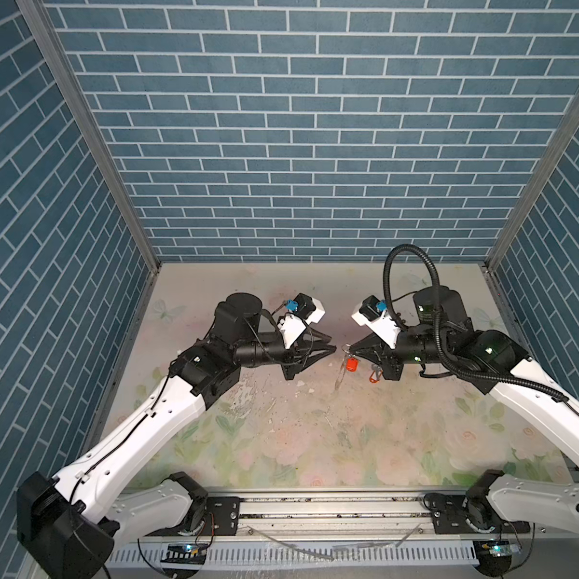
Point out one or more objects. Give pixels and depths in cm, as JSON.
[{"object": "white slotted cable duct", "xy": [218, 556], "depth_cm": 71.3}, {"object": "aluminium base rail", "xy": [336, 514], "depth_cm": 76.6}]
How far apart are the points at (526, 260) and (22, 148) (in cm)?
130.0
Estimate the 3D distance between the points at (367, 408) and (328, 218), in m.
0.587
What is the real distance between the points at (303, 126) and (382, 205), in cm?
34.1
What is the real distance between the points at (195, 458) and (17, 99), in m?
0.830
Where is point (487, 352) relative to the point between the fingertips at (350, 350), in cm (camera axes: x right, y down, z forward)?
17.0, -2.7, -19.7
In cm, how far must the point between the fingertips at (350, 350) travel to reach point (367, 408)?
29.2
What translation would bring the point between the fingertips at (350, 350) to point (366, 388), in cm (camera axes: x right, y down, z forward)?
7.2, 14.0, 24.8
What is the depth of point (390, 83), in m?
0.824
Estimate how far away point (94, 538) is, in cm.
40.1
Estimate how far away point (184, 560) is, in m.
0.729
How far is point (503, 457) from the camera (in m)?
0.839
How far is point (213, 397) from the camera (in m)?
0.530
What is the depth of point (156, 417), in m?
0.463
